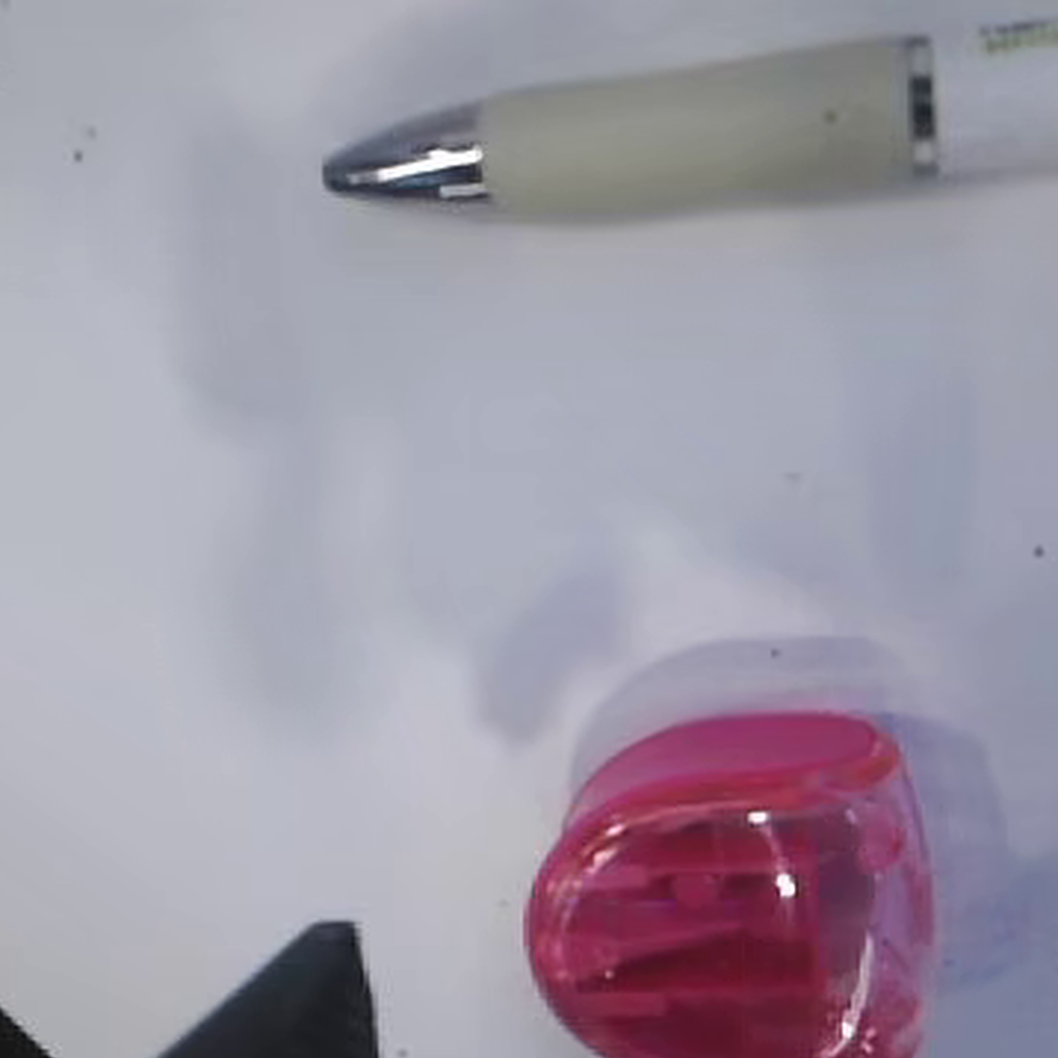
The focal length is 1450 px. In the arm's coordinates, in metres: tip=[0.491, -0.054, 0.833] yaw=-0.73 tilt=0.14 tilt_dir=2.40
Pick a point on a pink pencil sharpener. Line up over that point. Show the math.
Pink pencil sharpener: pixel (743, 899)
Going straight down, the gripper lands at: (742, 828)
Gap right in the picture ≈ 0.000 m
Gap up in the picture ≈ -0.008 m
Picture right, in the arm's axes = (cos(yaw), sin(yaw)) = (cos(-0.73), sin(-0.73)) = (0.745, -0.667)
Picture up, in the arm's axes = (-sin(yaw), cos(yaw)) = (0.667, 0.745)
Move = gap right × picture right + gap up × picture up = 0.000 × (0.745, -0.667) + (-0.008) × (0.667, 0.745) = (-0.005, -0.006) m
Goal = tip + move = (0.491, -0.054) + (-0.005, -0.006) = (0.486, -0.060) m
Length of the move = √((-0.005)² + (-0.006)²) = 0.008 m
Already lined up (within 0.02 m)? 0.008 < 0.02, so yes
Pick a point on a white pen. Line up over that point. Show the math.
White pen: pixel (817, 119)
Going straight down, the gripper lands at: (742, 828)
Gap right in the picture ≈ 0.004 m
Gap up in the picture ≈ 0.064 m
Picture right, in the arm's axes = (cos(yaw), sin(yaw)) = (cos(-0.73), sin(-0.73)) = (0.745, -0.667)
Picture up, in the arm's axes = (-sin(yaw), cos(yaw)) = (0.667, 0.745)
Move = gap right × picture right + gap up × picture up = 0.004 × (0.745, -0.667) + 0.064 × (0.667, 0.745) = (0.046, 0.045) m
Goal = tip + move = (0.491, -0.054) + (0.046, 0.045) = (0.537, -0.009) m
Length of the move = √(0.046² + 0.045²) = 0.064 m
Already lined up (within 0.02 m)? 0.064 ≥ 0.02, so no
